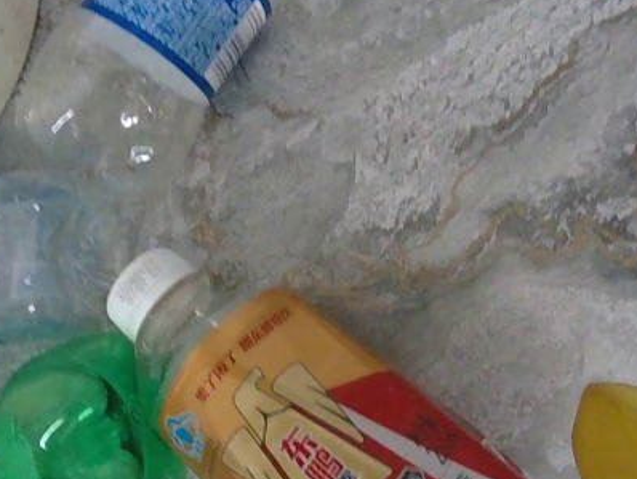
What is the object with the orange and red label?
A plastic drink bottle.

which one is more distant the red-orange labelled bottle at x=341, y=455 or pixel x=538, y=321
pixel x=538, y=321

Would you say pixel x=348, y=40 lies more than 330 millimeters from where the camera is?
no

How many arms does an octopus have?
An octopus has eight arms.

Tell me how far into the scene pixel x=381, y=465 sits, measured from the camera. Give it in millimeters.
around 150 millimeters

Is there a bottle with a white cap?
Yes, there is.

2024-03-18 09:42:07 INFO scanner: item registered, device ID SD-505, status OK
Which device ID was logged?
The logged device ID was SD-505.

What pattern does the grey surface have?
Marble-like veins, some brownish.

